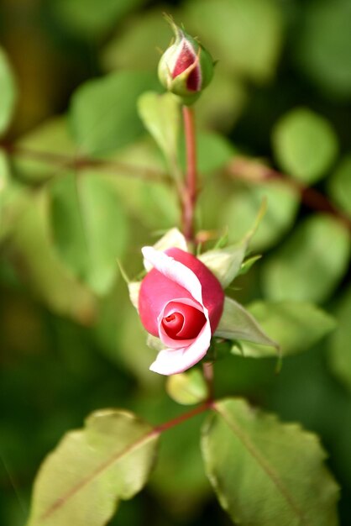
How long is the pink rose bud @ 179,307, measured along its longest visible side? 3.3 cm
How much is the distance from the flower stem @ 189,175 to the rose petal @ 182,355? 10.8 cm
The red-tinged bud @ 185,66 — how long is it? 2.6 cm
